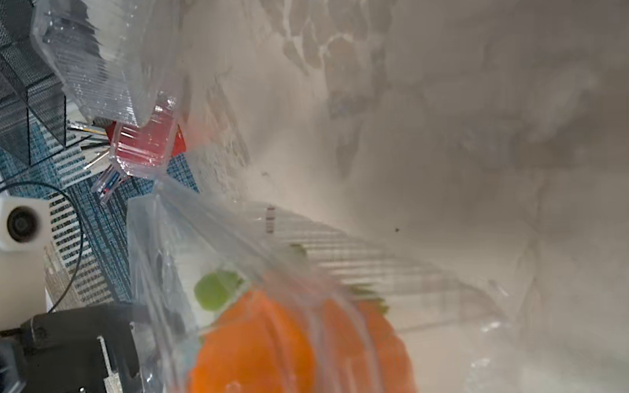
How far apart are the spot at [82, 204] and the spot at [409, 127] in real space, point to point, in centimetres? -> 74.5 centimetres
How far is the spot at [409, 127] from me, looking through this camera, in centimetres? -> 16.4 centimetres
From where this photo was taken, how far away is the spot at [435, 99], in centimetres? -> 14.8 centimetres
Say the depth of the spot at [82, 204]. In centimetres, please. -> 71.4 centimetres
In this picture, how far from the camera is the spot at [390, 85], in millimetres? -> 165 millimetres
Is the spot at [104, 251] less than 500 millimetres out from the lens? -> no
